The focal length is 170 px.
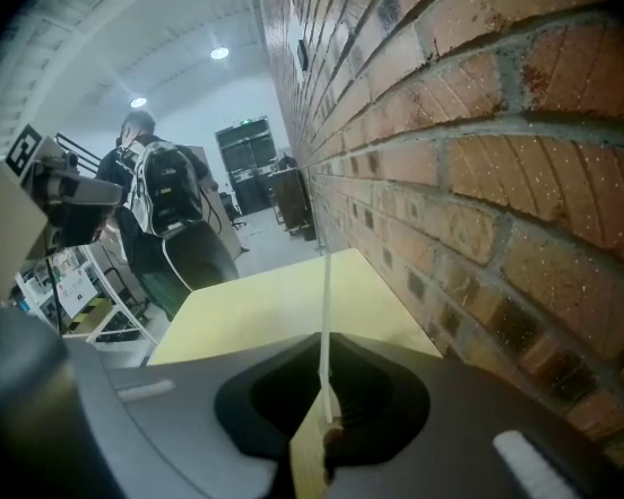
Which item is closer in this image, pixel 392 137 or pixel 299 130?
pixel 392 137

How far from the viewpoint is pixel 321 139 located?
0.59 metres

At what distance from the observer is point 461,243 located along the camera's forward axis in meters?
0.13

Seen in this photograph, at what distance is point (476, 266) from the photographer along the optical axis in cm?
11.6

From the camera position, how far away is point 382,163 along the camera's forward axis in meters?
0.24

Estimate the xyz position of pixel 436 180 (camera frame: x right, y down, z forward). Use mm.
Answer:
(126, -72, 140)

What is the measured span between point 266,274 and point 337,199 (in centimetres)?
38.6

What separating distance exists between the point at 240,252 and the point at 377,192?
3116 millimetres

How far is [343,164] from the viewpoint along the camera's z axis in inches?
17.16

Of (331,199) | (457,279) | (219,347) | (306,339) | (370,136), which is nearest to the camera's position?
(306,339)

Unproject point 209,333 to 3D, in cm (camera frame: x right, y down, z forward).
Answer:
(-25.1, 20.2, 36.0)

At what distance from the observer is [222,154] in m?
4.78

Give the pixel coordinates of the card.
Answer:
[326, 306]

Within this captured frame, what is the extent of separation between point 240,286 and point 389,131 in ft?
1.77

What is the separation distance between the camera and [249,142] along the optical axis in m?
4.83

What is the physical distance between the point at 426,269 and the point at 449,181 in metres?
0.12

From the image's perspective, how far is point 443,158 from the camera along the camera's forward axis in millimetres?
122

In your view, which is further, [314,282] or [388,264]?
[314,282]
